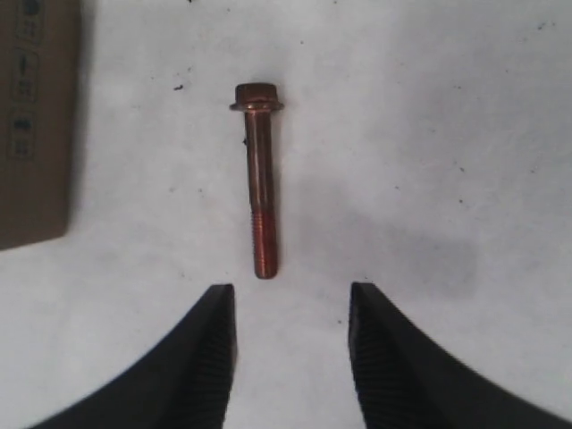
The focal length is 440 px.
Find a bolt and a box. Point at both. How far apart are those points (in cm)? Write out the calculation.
Bolt: pixel (260, 179), depth ~ 17.9 cm
Box: pixel (36, 134), depth ~ 17.7 cm
Offset across the image ~ 9.0 cm
Depth offset = 17.9 - 17.7 = 0.2 cm
Total distance = sqrt(offset across the image**2 + depth offset**2) = sqrt(9.0**2 + 0.2**2) = 9.0 cm
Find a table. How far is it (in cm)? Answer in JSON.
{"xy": [447, 134], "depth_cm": 16.7}
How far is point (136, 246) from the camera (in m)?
0.203
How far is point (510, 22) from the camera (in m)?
0.160
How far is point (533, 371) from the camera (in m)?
0.166
